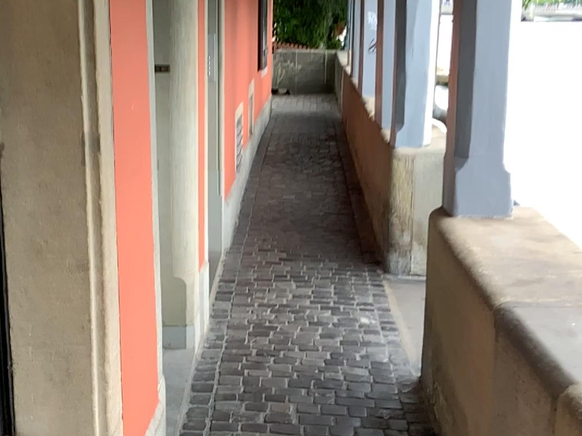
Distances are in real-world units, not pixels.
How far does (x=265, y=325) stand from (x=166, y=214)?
48.2 inches

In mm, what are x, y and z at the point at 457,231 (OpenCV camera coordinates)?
(594, 49, 3313)

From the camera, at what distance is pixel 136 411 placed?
2.36 metres

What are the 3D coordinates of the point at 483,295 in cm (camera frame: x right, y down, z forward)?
(54, 22, 262)

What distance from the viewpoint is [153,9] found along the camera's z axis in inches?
122

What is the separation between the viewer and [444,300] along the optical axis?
10.7ft

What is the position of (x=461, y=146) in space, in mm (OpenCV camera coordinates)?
(639, -270, 3481)

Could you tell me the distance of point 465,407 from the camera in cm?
280

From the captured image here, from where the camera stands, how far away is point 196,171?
164 inches

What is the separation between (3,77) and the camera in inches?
72.0

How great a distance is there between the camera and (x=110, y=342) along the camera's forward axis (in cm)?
200

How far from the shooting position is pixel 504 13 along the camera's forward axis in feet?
11.0

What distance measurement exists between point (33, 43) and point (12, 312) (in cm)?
58

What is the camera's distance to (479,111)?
3432mm
